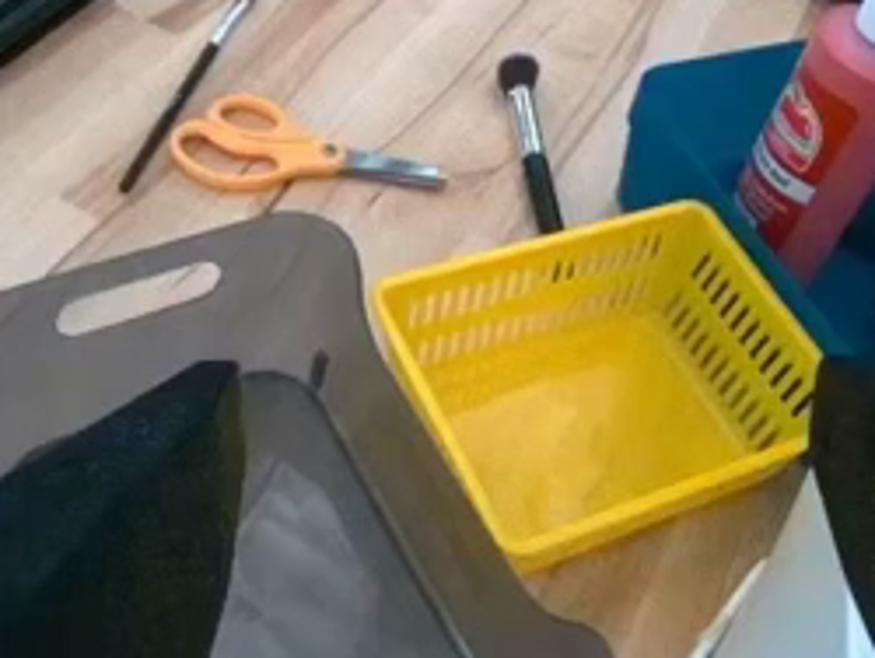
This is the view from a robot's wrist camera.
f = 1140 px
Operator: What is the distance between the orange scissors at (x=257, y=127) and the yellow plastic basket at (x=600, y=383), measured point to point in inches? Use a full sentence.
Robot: The actual distance between the orange scissors at (x=257, y=127) and the yellow plastic basket at (x=600, y=383) is close to 7.8in.
